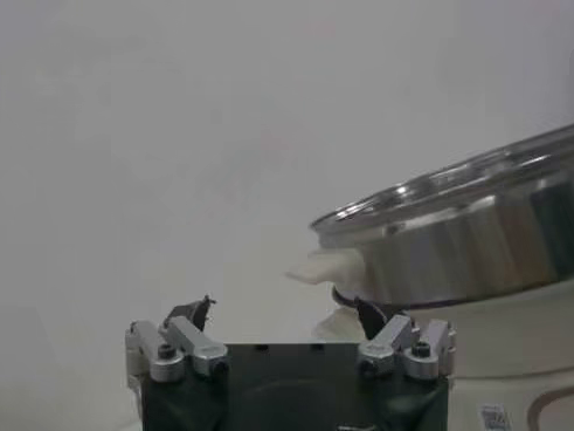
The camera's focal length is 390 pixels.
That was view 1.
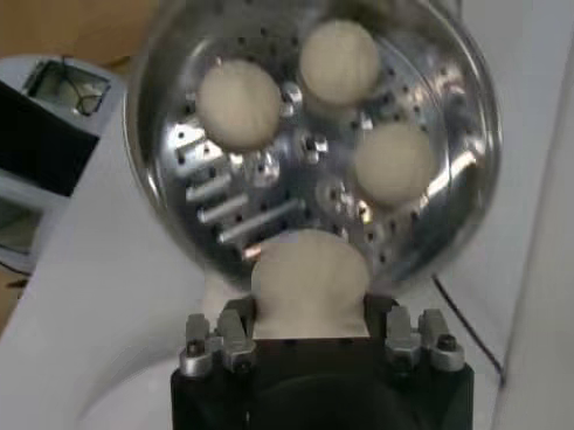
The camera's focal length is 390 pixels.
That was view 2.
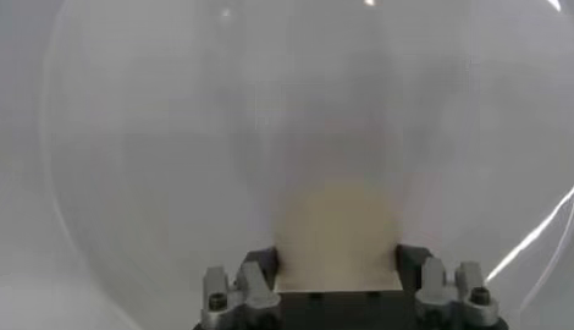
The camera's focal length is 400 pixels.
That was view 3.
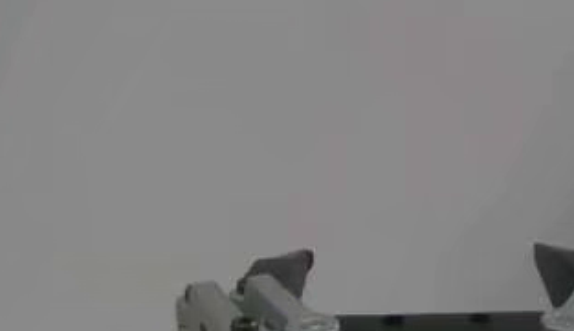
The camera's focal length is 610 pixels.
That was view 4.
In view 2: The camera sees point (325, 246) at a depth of 23 centimeters.
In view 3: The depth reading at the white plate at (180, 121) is 25 centimeters.
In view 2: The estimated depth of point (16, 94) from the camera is 82 centimeters.
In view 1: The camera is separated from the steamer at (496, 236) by 23 centimeters.
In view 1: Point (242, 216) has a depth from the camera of 67 centimeters.
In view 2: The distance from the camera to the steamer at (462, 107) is 32 centimeters.
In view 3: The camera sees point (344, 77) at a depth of 25 centimeters.
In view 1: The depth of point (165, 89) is 65 centimeters.
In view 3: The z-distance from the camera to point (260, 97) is 25 centimeters.
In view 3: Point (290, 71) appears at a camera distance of 25 centimeters.
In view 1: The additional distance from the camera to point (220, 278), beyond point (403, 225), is 41 centimeters.
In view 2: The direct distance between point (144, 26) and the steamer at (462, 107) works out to 128 centimeters.
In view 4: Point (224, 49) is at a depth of 55 centimeters.
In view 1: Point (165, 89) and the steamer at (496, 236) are 58 centimeters apart.
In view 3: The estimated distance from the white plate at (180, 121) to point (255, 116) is 4 centimeters.
